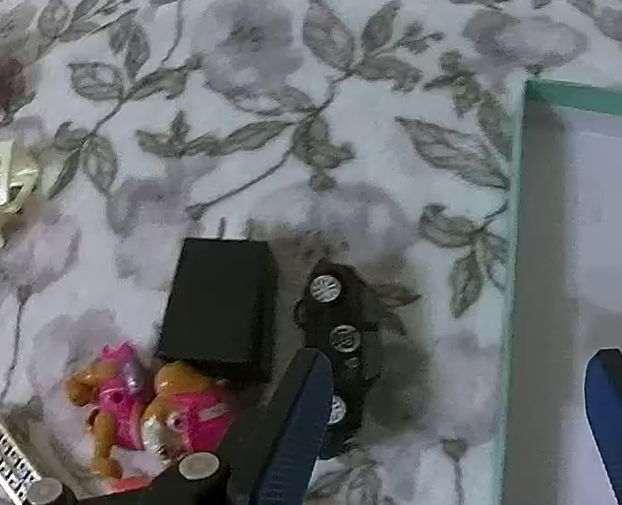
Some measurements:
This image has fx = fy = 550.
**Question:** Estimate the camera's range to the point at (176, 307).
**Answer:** Around 20.5 cm.

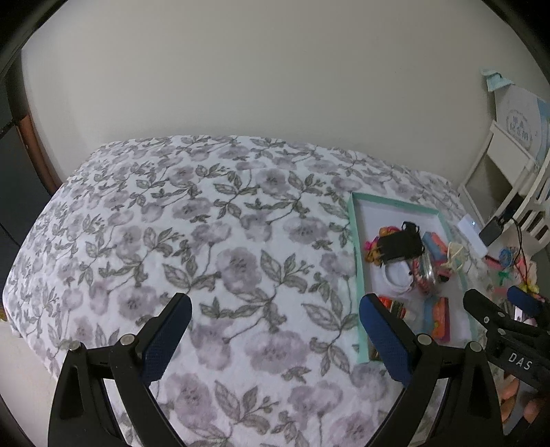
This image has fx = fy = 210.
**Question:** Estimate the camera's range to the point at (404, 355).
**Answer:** Around 6.1 cm.

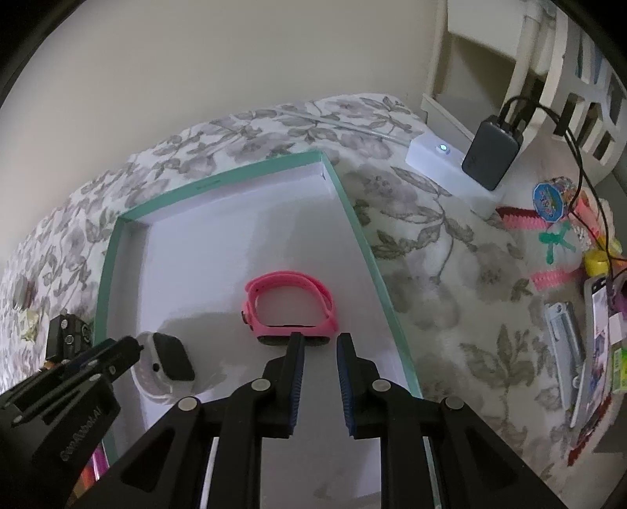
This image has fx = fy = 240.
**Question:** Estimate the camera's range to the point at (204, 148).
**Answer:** Around 27.0 cm.

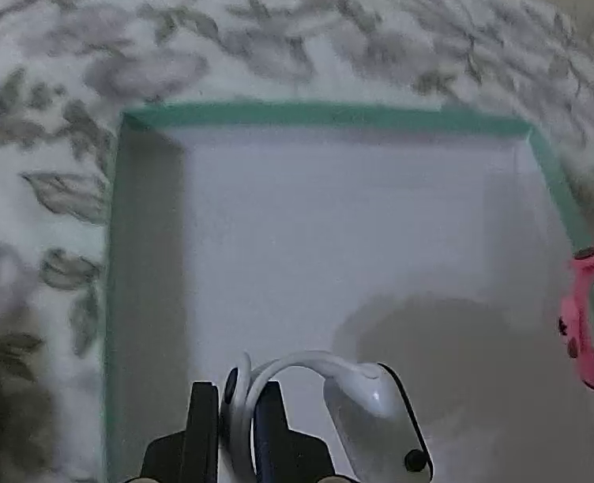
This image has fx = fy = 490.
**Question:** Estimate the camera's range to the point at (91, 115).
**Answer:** Around 24.0 cm.

